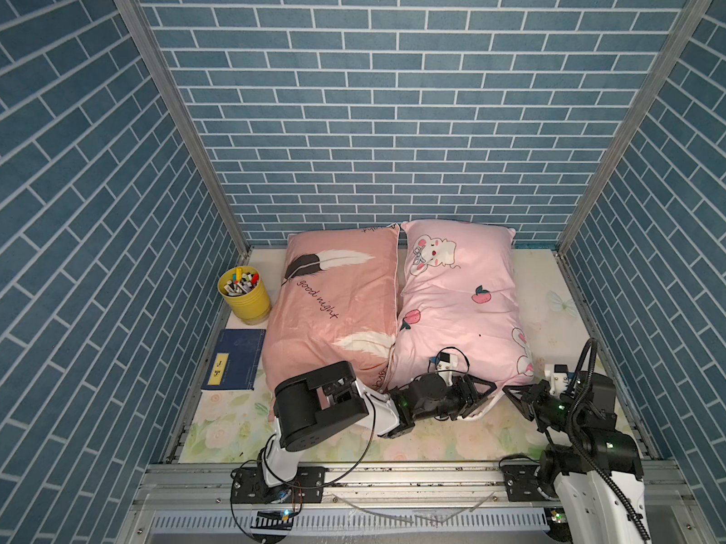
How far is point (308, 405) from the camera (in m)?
0.492
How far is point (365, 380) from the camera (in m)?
0.863
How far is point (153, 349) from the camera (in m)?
0.789
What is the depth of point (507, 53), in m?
0.787
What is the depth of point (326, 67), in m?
0.807
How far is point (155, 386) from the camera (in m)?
0.806
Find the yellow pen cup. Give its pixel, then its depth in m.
(242, 286), 0.945 m
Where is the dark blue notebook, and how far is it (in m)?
(233, 365), 0.929 m
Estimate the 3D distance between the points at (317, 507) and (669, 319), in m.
0.918
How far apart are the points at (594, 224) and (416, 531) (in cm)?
101.0
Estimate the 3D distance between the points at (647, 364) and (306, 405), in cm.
86.9
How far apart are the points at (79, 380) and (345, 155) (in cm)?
79.5
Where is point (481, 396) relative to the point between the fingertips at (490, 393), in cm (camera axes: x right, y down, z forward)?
-3.8, -1.3, -6.1
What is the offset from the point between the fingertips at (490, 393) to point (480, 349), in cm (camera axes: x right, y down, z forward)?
-1.1, -9.3, 5.1
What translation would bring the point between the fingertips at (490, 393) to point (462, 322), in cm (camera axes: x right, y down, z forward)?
-4.8, -15.5, 9.2
